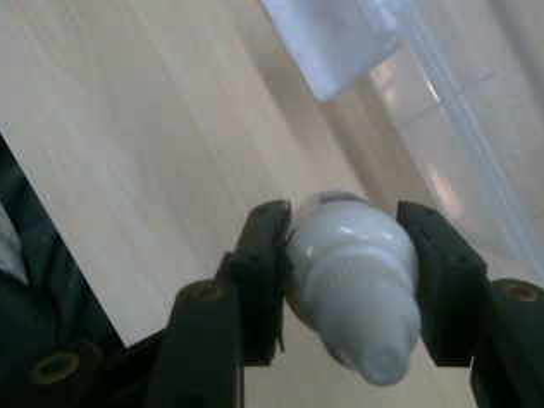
In camera coordinates, the surface at (x=61, y=147) has a depth of 239mm.
The direct distance between the small white bottle near (x=355, y=274) and the surface at (x=457, y=352) works out to 28mm.
Given the surface at (x=515, y=136) and the small white bottle near (x=355, y=274), the farther one from the lens is the surface at (x=515, y=136).
The depth of the surface at (x=269, y=49) is 225mm.
Comparing the surface at (x=69, y=37) with the surface at (x=393, y=290), the object at greater depth is the surface at (x=69, y=37).
From the viewpoint of this photo, the surface at (x=405, y=229) is 93mm away.
The surface at (x=457, y=352) has a depth from the camera of 73mm.
